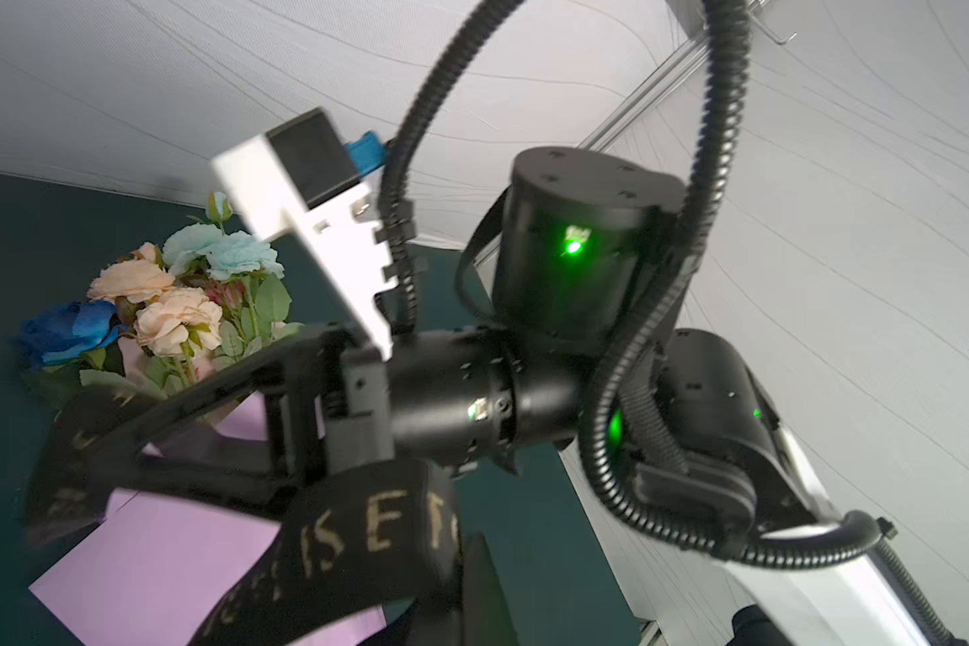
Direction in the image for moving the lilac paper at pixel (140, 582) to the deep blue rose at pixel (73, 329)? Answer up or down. Up
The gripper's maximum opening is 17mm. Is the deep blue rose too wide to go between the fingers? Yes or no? Yes
